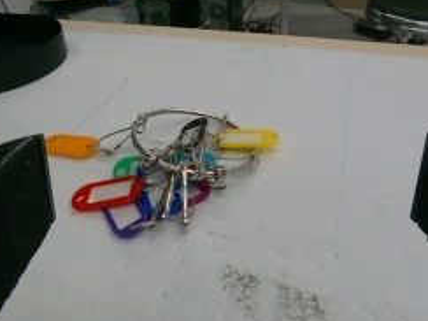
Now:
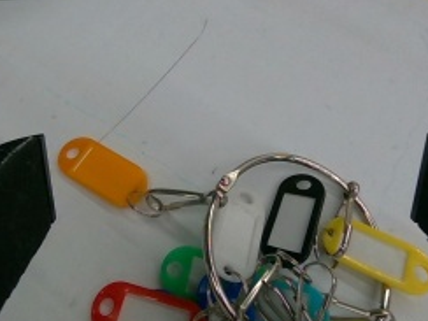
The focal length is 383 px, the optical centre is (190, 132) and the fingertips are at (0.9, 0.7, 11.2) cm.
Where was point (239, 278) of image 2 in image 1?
[157, 151]
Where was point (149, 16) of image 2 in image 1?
[91, 82]
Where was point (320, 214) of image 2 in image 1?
[205, 130]
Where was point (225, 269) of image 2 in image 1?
[150, 149]
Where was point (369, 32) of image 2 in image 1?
[227, 61]
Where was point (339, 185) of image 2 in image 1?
[218, 119]
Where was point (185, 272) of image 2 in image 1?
[127, 168]
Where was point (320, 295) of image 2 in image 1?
[211, 154]
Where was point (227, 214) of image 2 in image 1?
[149, 140]
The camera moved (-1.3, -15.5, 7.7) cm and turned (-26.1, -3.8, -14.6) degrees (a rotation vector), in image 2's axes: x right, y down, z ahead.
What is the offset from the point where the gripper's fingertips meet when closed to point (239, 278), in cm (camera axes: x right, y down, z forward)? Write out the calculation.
Same point in image 1: (157, 151)
Lens distortion: small
With the camera's turn undone = (157, 151) rotated by (26.1, 3.8, 14.6) degrees = (201, -37)
Parallax in y = -37 - 278 = -315 px
Pixels from centre = -37 - 132 = -169 px
Depth = (focal length * move down - pixels from centre * move ahead) / parallax = (383 * (-15.5) - (-169) * 7.7) / (-315) = (-5936.5 - (-1301.3)) / (-315) = -4635.2 / (-315) = 14.7 cm
Right of the camera = (x - centre x) * depth / focal length = (239 - 190) * 14.7 / 383 = 1.9 cm
Down from the camera = (y - centre y) * depth / focal length = (278 - 132) * 14.7 / 383 = 5.6 cm
Offset = (right, down, depth) - fingertips = (1.9, 5.6, 14.7) - (0.9, 0.7, 11.2) = (1.0, 4.9, 3.5) cm
Between the fingers? no
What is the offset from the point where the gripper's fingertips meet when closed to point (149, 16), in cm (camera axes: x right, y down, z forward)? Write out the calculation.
Same point in image 1: (91, 82)
Lens distortion: small
With the camera's turn undone = (91, 82) rotated by (26.1, 3.8, 14.6) degrees = (144, -144)
Parallax in y = -144 - 16 = -160 px
Pixels from centre = -144 - 132 = -276 px
Depth = (focal length * move down - pixels from centre * move ahead) / parallax = (383 * (-15.5) - (-276) * 7.7) / (-160) = (-5936.5 - (-2125.2)) / (-160) = -3811.3 / (-160) = 23.8 cm
Right of the camera = (x - centre x) * depth / focal length = (149 - 190) * 23.8 / 383 = -2.5 cm
Down from the camera = (y - centre y) * depth / focal length = (16 - 132) * 23.8 / 383 = -7.2 cm
Offset = (right, down, depth) - fingertips = (-2.5, -7.2, 23.8) - (0.9, 0.7, 11.2) = (-3.4, -7.9, 12.6) cm
Between the fingers? no
